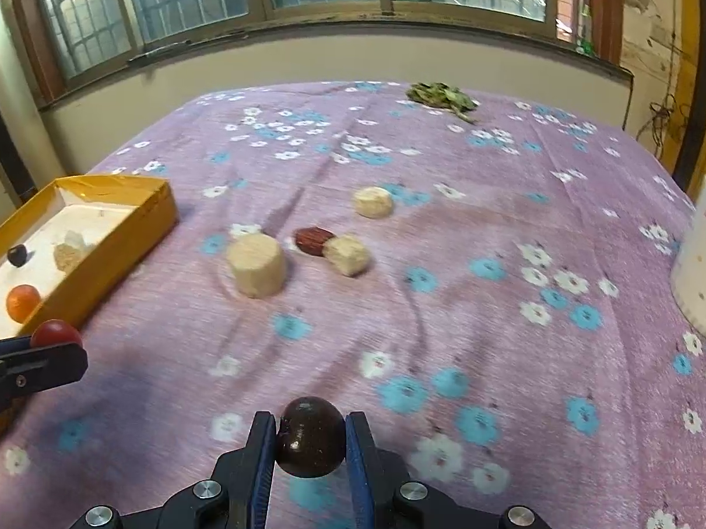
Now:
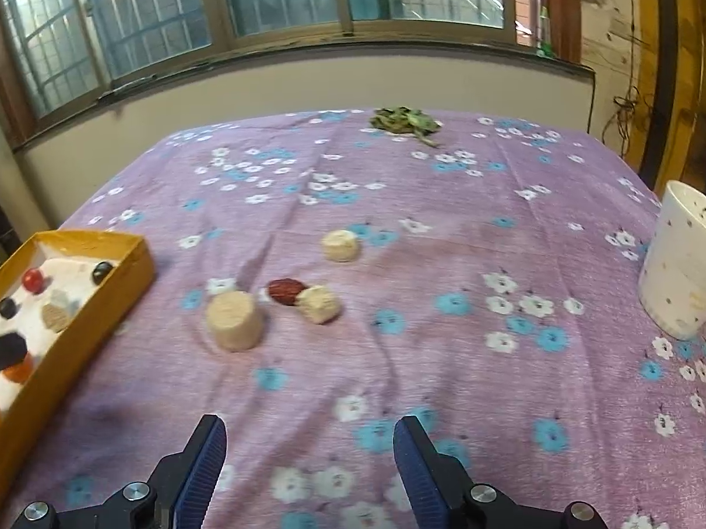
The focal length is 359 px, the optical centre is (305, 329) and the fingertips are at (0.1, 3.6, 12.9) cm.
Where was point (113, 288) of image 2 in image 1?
[131, 229]
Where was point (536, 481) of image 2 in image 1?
[565, 462]
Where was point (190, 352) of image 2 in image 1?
[206, 296]
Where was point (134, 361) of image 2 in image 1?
[146, 303]
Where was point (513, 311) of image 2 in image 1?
[548, 284]
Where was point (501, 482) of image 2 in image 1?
[529, 459]
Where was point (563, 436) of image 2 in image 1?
[595, 418]
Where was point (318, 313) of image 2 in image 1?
[346, 263]
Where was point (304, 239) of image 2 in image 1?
[334, 194]
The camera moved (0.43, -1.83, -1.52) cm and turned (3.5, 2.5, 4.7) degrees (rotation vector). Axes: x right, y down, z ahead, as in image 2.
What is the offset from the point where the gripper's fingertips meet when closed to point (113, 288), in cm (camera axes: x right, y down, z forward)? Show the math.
Same point in image 1: (131, 229)
Lens distortion: too large to triangulate
Depth by eye ≈ 26.6 cm
Right of the camera ≈ -15.9 cm
Down from the camera ≈ -3.4 cm
Offset = (right, down, depth) - fingertips = (-15.9, -3.4, 26.6) - (0.1, 3.6, 12.9) = (-16.0, -7.0, 13.7) cm
If I closed now, would that point be between the fingertips? no
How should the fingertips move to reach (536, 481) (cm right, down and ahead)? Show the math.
Same point in image 1: (565, 462)
Lens distortion: too large to triangulate
Depth by eye ≈ 14.8 cm
Right of the camera ≈ 12.2 cm
Down from the camera ≈ 8.0 cm
Offset = (right, down, depth) - fingertips = (12.2, 8.0, 14.8) - (0.1, 3.6, 12.9) = (12.1, 4.4, 1.9) cm
If I closed now, would that point be between the fingertips? no
